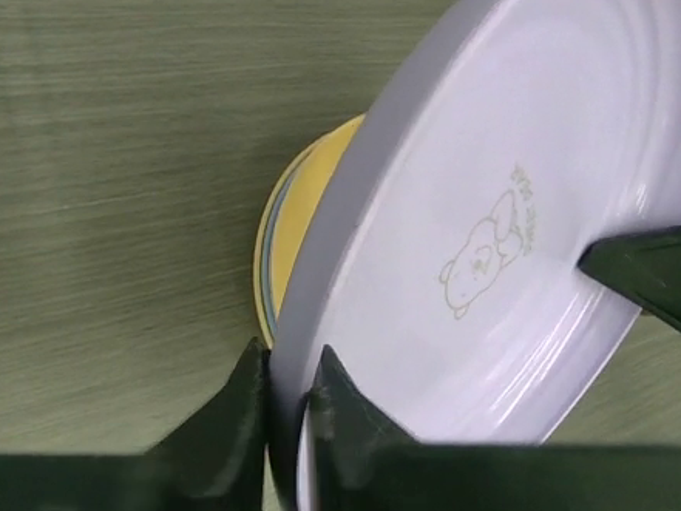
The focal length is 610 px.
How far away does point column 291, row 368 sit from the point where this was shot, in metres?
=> 0.114
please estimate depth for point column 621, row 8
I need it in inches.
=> 6.5
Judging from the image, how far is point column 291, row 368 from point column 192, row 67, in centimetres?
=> 27.9
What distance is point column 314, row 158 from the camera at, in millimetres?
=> 323
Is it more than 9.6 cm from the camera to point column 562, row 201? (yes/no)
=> Yes
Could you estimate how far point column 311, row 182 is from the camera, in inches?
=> 12.7
